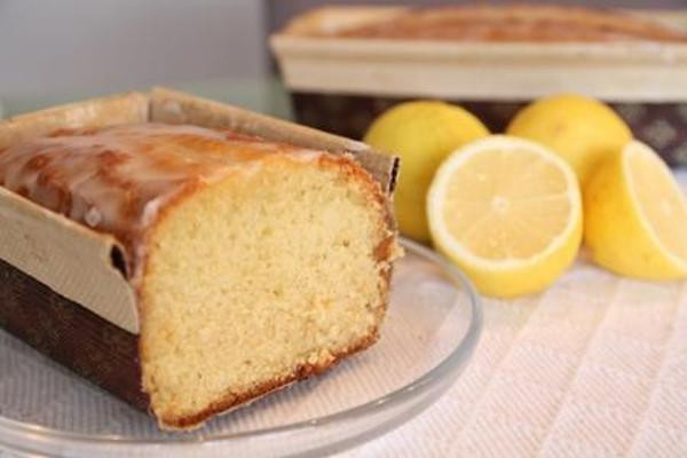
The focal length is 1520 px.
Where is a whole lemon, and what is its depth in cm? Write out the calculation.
Position in the image: (420, 152)
Edges: (401, 231), (433, 102)
Size in the image = √((433 − 401)² + (231 − 102)²) = 133 px
Physical size ≈ 5.6 cm
Distance = focal length × physical size ÷ size in the image = 1520 × 5.6 ÷ 133 = 64.0 cm
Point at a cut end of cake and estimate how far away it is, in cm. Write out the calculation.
Position in the image: (262, 284)
Edges: (148, 392), (370, 179)
Size in the image = √((370 − 148)² + (392 − 179)²) = 308 px
Physical size ≈ 10.1 cm
Distance = focal length × physical size ÷ size in the image = 1520 × 10.1 ÷ 308 = 49.8 cm
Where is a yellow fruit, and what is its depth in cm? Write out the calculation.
Position in the image: (506, 214)
Edges: (462, 148), (551, 282)
Size in the image = √((551 − 462)² + (282 − 148)²) = 161 px
Physical size ≈ 6.3 cm
Distance = focal length × physical size ÷ size in the image = 1520 × 6.3 ÷ 161 = 59.5 cm
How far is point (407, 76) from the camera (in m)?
0.733
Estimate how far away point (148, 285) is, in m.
0.467
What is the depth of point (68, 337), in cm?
50.6
